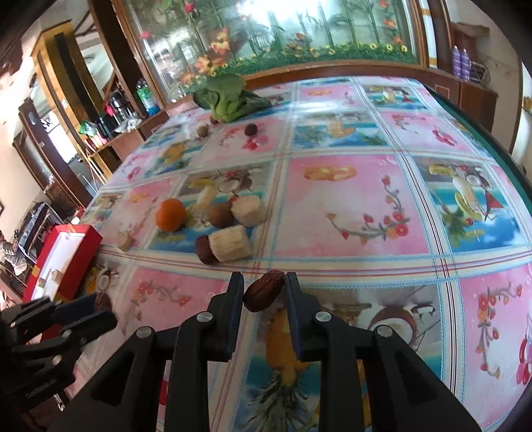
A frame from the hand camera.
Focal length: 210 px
[request] What distance separates the leafy green vegetable at column 224, row 95 from the orange fruit at column 170, row 216?
[reply] My estimate is 0.282 m.
[request] Sanity check: how long is the brown nut at column 263, row 291 really?
[reply] I'd put the brown nut at column 263, row 291 at 0.030 m.
[request] What's the grasp width for the brown nut at column 263, row 291?
[reply] 0.016 m, roughly.
[request] how far away is the orange fruit at column 170, row 216 from the camera in this shot
[reply] Around 0.179 m.
[request] Which has the lower depth value, the brown nut at column 263, row 291 or the leafy green vegetable at column 224, row 95?
[reply] The brown nut, by the look of it.
